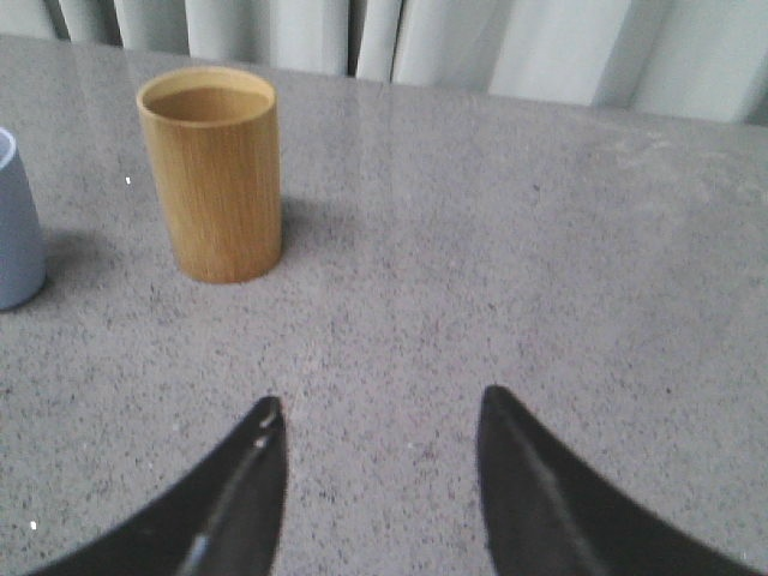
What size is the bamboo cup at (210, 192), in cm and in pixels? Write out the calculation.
Real size ≈ 14.3 cm
Opposite edges: (205, 68), (215, 282)
Size in pixels = √((215 − 205)² + (282 − 68)²) = 214 px
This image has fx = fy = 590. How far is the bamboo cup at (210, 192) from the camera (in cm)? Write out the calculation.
Depth = focal length × real size / size in pixels = 590 × 14.3 / 214 = 39.4 cm
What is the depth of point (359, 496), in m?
0.312
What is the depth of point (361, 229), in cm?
48.2
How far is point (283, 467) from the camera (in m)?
0.085
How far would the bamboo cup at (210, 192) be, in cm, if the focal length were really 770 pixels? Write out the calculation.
Depth = focal length × real size / size in pixels = 770 × 14.3 / 214 = 51.5 cm
